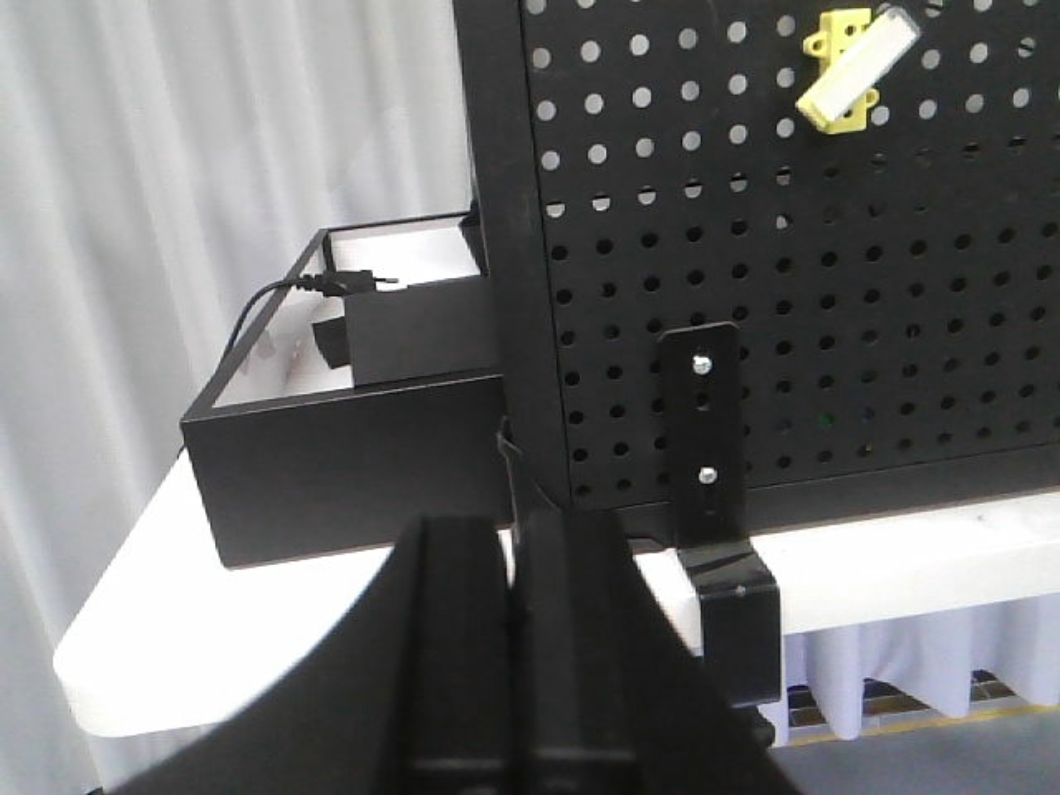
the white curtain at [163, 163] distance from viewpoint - 38.1 in
